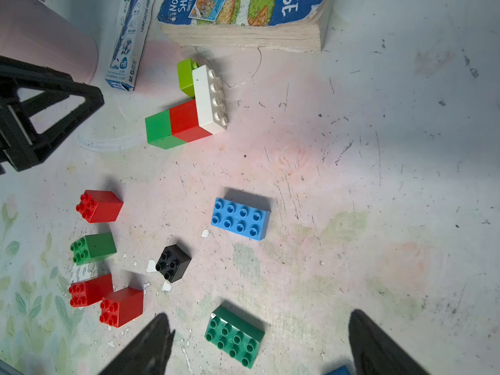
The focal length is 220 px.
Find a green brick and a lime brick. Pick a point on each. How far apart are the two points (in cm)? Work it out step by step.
Green brick: at (231, 333), depth: about 24.6 cm
Lime brick: at (186, 65), depth: about 26.7 cm
Gap in the image plane: about 30.3 cm
Depth gap = 26.7 - 24.6 = 2.1 cm
Straight-line distance = sqrt(gap in the image plane^2 + depth gap^2) = sqrt(30.3^2 + 2.1^2) = 30.4 cm
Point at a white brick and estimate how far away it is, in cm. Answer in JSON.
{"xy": [207, 82], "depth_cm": 25.6}
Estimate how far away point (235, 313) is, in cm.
26.6
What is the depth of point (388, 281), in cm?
21.2
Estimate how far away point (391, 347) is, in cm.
7.2
